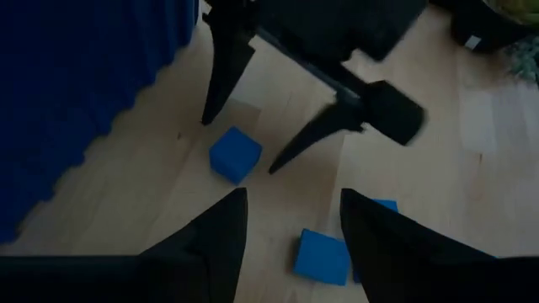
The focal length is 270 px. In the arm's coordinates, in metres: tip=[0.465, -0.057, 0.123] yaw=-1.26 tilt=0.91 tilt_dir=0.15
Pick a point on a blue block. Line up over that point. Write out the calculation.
Blue block: at (234, 151)
Going straight down, the gripper lands at: (256, 256)
Error right in the picture ≈ -0.024 m
Error up in the picture ≈ 0.071 m
Picture right, in the arm's axes = (cos(yaw), sin(yaw)) = (cos(-1.26), sin(-1.26)) = (0.306, -0.952)
Picture up, in the arm's axes = (-sin(yaw), cos(yaw)) = (0.952, 0.306)
Move = error right * picture right + error up * picture up = -0.024 * (0.306, -0.952) + 0.071 * (0.952, 0.306) = (0.060, 0.045) m
Goal = tip + move = (0.465, -0.057) + (0.060, 0.045) = (0.525, -0.012) m
Distance to move = sqrt(0.060^2 + 0.045^2) = 0.075 m
Lined up before moving (within 0.02 m)? 0.075 >= 0.02, so no
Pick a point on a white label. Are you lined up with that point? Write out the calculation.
White label: at (474, 40)
Going straight down, the gripper lands at: (256, 256)
Error right in the picture ≈ 0.274 m
Error up in the picture ≈ 0.269 m
Picture right, in the arm's axes = (cos(yaw), sin(yaw)) = (cos(-1.26), sin(-1.26)) = (0.306, -0.952)
Picture up, in the arm's axes = (-sin(yaw), cos(yaw)) = (0.952, 0.306)
Move = error right * picture right + error up * picture up = 0.274 * (0.306, -0.952) + 0.269 * (0.952, 0.306) = (0.340, -0.179) m
Goal = tip + move = (0.465, -0.057) + (0.340, -0.179) = (0.805, -0.236) m
Distance to move = sqrt(0.340^2 + (-0.179)^2) = 0.384 m
Lined up (within 0.02 m)? 0.384 >= 0.02, so no
